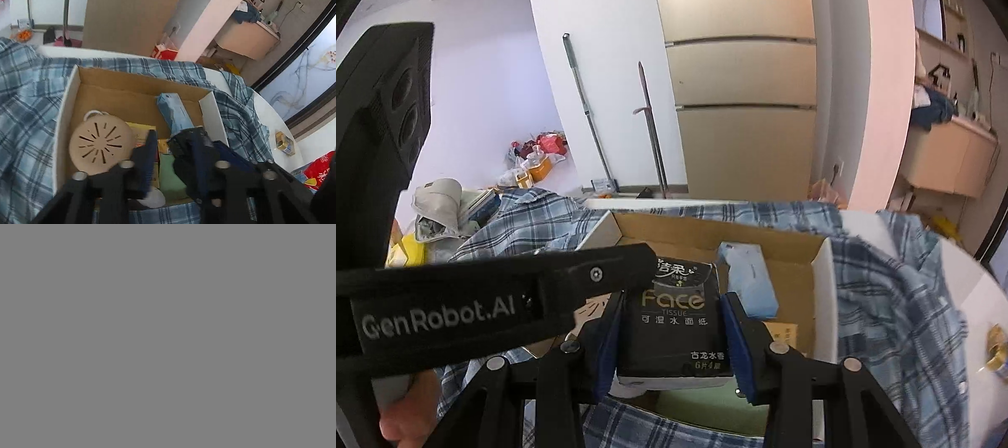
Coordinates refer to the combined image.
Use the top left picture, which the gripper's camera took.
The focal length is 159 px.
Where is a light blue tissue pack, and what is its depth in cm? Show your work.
Position in the image: (172, 110)
Endpoints: (163, 117), (184, 107)
Span in pixels = √((184 − 163)² + (117 − 107)²) = 23 px
Actual span ≈ 3.6 cm
Distance = focal length × actual span / span in pixels = 159 × 3.6 / 23 = 24.9 cm
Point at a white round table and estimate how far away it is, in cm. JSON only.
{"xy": [275, 118], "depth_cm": 45.7}
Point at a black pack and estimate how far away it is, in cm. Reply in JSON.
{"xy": [187, 151], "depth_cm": 11.4}
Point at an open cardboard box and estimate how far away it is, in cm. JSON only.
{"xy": [133, 84], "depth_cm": 24.6}
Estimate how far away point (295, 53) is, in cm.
143.9
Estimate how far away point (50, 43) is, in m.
1.042
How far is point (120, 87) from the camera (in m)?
0.245
